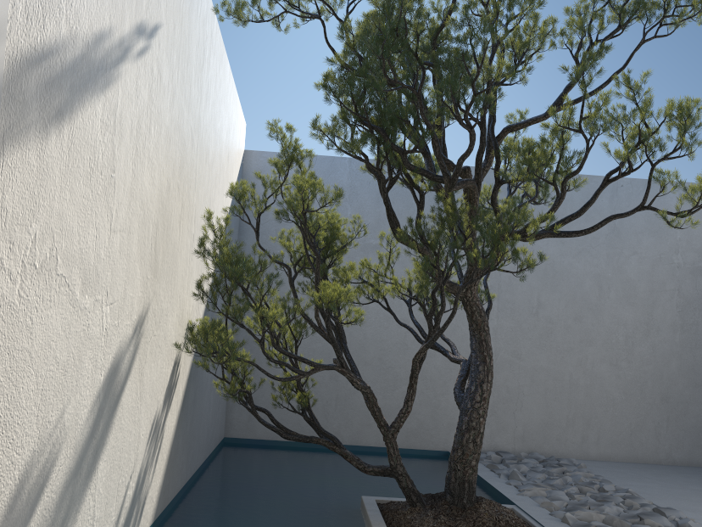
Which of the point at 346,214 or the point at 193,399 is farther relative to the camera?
the point at 346,214

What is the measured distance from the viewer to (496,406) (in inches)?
283

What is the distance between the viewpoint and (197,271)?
473 cm

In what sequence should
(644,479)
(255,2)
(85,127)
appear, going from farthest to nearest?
1. (644,479)
2. (255,2)
3. (85,127)

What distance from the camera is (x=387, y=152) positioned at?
3701 mm

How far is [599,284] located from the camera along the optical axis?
7355 mm

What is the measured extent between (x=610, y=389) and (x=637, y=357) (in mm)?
410

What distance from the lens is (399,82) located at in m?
3.26

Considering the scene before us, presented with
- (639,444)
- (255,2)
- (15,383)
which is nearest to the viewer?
(15,383)

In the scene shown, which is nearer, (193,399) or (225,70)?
(193,399)

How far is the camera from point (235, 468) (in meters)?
5.62

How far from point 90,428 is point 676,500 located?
4470mm

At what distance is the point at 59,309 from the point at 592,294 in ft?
20.0

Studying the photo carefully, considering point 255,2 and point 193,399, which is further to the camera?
point 193,399

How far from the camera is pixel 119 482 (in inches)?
116

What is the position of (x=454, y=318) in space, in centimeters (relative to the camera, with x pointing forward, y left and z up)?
(724, -100, -53)

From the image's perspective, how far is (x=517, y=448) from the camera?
715 cm

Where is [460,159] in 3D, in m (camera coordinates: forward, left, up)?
(3.41, -0.49, 0.46)

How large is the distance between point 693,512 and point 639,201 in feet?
11.2

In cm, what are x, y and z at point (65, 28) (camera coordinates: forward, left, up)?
(208, 78, 64)

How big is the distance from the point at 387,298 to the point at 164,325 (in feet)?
12.3

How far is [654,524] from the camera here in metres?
4.34

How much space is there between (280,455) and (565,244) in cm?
340
